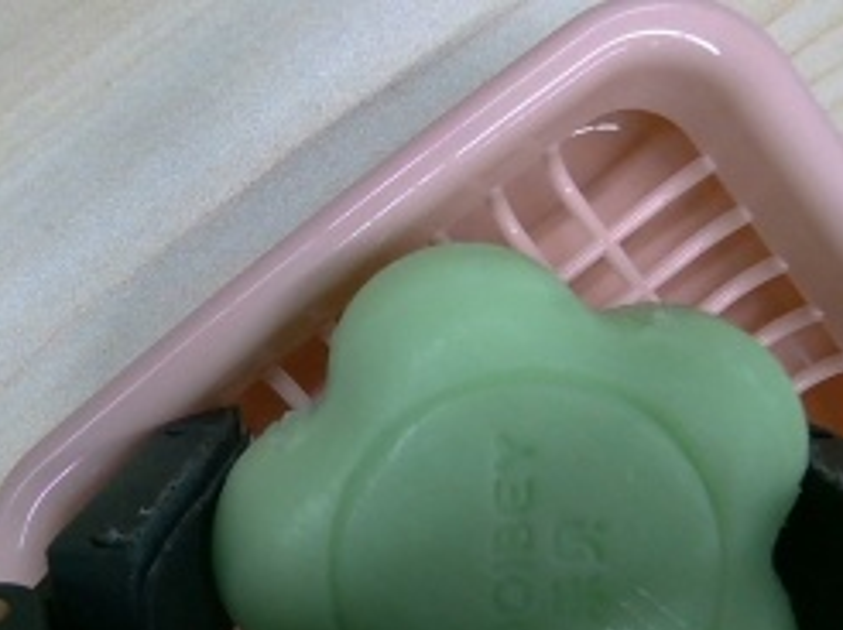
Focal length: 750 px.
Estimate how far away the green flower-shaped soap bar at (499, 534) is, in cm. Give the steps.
Physical size ≈ 5.6 cm
Edge pixels: (217, 534), (772, 534)
Size in pixels = 772 − 217 = 555 px
Depth = focal length × physical size / size in pixels = 750 × 5.6 / 555 = 7.6 cm
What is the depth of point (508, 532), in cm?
7.2
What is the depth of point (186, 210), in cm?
11.9
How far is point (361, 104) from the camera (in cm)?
11.9
